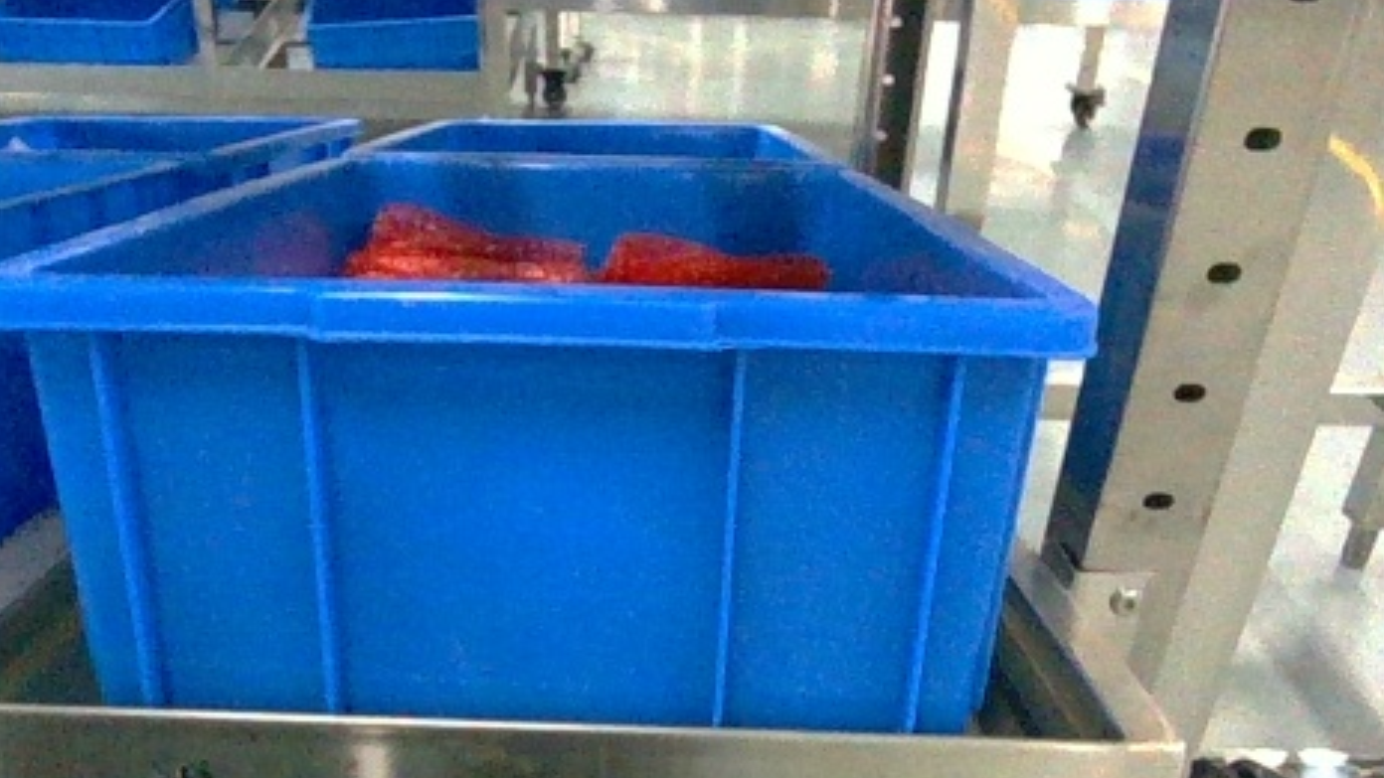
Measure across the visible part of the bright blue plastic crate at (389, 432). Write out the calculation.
Real span ≈ 32.7 cm
Edges: (44, 422), (1028, 453)
Span in pixels = √((1028 − 44)² + (453 − 422)²) = 984 px
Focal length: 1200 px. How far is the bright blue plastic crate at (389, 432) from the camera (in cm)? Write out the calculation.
Depth = focal length × real span ÷ span in pixels = 1200 × 32.7 ÷ 984 = 39.9 cm
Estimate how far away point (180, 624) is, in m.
0.436
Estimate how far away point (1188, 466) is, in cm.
51.3
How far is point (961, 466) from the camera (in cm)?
39.1
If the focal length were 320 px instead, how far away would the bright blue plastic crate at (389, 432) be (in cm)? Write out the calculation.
Depth = focal length × real span ÷ span in pixels = 320 × 32.7 ÷ 984 = 10.6 cm
